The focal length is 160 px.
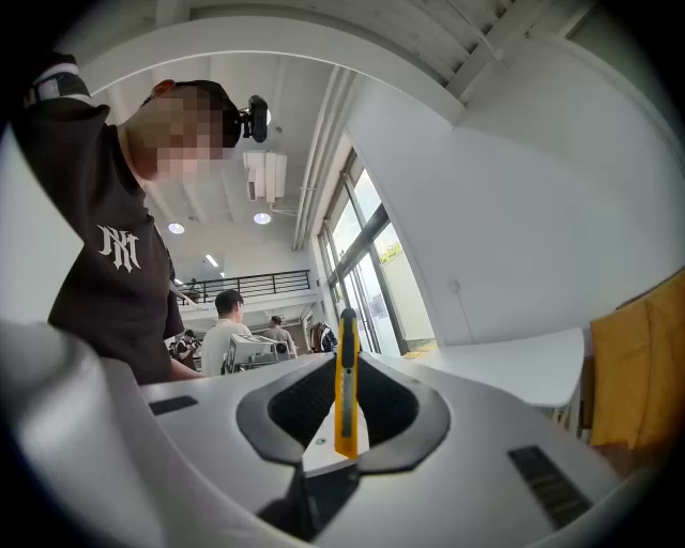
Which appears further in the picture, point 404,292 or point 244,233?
point 244,233

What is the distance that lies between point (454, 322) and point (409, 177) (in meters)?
1.525

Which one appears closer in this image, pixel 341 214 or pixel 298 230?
pixel 341 214

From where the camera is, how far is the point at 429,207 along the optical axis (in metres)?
1.371

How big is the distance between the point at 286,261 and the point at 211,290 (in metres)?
2.919

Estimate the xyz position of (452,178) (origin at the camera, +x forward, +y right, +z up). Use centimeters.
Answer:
(111.2, 89.9, 81.3)

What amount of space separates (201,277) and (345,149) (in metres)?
7.886

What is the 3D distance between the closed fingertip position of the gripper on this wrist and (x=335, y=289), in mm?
4640

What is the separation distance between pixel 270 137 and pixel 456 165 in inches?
160.65

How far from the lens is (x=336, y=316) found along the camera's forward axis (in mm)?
4674

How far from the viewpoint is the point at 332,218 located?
4544 mm

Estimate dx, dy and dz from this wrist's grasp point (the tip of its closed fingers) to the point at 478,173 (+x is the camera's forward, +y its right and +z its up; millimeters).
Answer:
(800, 1017, 814)

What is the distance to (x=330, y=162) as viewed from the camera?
3172 mm

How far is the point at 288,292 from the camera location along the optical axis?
529.1 cm

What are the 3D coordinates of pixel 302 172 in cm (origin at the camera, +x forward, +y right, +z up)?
(405.7, -126.1, 285.7)

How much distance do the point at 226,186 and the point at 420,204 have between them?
535.3 cm

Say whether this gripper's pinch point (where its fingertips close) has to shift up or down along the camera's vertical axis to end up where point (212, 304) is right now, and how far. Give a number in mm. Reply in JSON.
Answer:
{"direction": "down", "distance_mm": 944}

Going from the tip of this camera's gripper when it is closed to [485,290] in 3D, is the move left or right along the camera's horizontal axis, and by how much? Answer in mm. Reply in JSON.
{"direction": "right", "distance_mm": 1066}

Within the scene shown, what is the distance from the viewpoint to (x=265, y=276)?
5321 millimetres

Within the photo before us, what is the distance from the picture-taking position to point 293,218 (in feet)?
18.715

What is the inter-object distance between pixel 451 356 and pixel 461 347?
7.14 inches

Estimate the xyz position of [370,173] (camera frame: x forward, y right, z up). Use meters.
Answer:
(2.035, 0.337, 1.394)

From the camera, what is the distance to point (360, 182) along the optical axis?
9.738 feet

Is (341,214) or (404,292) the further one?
(341,214)

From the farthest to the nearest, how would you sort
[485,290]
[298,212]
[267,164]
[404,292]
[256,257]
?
[256,257], [298,212], [267,164], [404,292], [485,290]

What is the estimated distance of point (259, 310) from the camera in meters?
4.793

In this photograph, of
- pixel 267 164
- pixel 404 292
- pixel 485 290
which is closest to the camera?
pixel 485 290
